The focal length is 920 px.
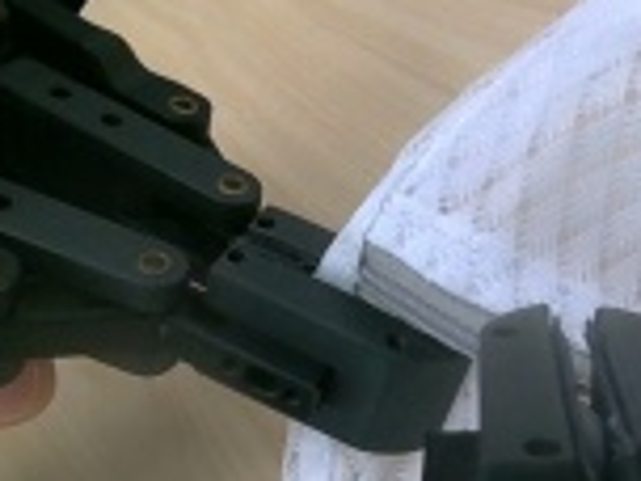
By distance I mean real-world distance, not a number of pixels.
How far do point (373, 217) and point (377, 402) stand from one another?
0.087 ft

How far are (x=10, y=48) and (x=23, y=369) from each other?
0.067 metres

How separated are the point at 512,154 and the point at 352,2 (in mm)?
154

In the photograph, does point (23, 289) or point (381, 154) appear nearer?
point (23, 289)

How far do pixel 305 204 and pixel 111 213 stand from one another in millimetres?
92

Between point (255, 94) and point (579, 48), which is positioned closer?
point (579, 48)

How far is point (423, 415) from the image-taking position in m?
0.136

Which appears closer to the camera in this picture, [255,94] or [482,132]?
[482,132]

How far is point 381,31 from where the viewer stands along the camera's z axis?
260 millimetres

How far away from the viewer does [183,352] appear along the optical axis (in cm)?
13.9

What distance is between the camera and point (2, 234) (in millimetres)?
132

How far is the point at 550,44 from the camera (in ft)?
0.470

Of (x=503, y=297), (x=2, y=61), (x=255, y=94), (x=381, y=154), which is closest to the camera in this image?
(x=503, y=297)

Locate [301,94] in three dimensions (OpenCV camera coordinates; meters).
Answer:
(-0.004, -0.041, 0.275)

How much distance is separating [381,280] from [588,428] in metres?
0.054

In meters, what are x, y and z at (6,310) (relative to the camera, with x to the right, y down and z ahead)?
(-0.039, 0.009, 0.127)

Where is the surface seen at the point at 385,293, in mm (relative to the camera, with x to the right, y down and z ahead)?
(10, 8, 134)

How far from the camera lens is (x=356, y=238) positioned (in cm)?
13.3

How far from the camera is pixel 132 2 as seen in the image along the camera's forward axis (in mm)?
381

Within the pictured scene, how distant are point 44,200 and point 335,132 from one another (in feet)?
0.414

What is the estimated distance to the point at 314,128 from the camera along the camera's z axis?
0.866 ft

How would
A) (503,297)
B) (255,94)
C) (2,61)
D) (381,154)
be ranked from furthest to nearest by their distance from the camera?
(255,94) → (381,154) → (2,61) → (503,297)

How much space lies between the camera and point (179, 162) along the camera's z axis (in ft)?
0.512
